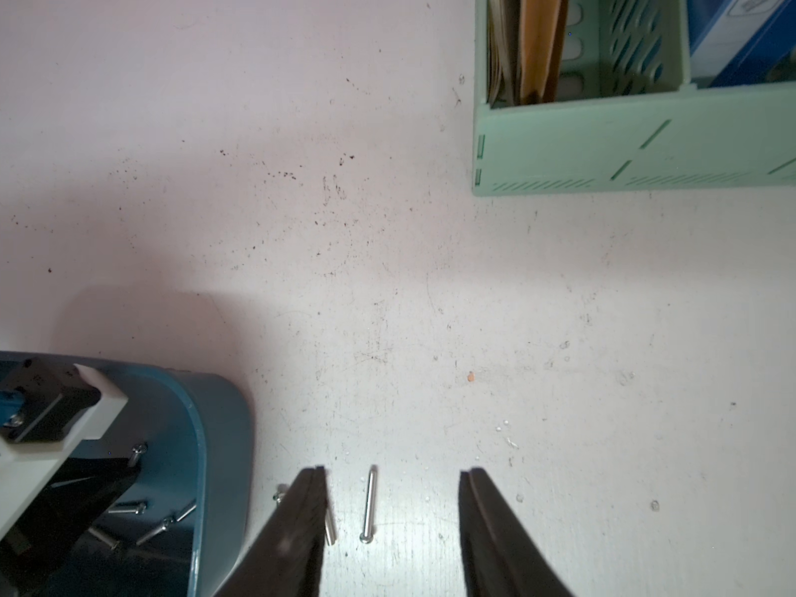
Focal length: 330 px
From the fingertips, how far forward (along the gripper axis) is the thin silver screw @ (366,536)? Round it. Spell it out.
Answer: Seven centimetres.
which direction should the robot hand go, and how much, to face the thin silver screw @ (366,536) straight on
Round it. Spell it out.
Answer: Left by two centimetres, down by fifteen centimetres.
